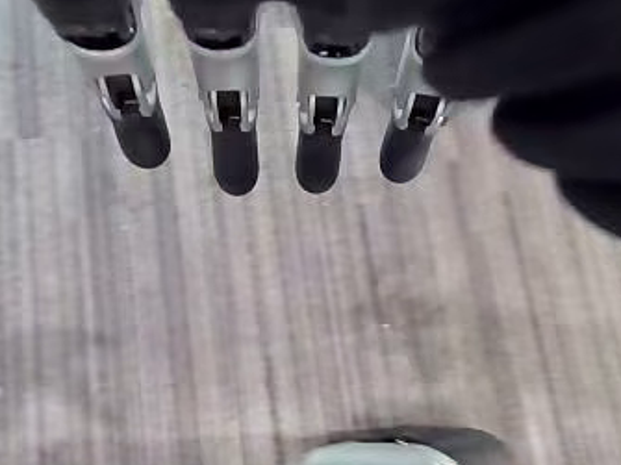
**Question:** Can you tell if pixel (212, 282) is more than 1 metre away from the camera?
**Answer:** no

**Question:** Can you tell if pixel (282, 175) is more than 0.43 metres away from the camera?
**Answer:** yes

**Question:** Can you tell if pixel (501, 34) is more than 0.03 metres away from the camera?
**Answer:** yes

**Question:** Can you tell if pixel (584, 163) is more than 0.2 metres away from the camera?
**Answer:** no

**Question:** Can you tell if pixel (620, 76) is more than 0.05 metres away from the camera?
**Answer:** yes

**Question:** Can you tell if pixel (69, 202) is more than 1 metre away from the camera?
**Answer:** no

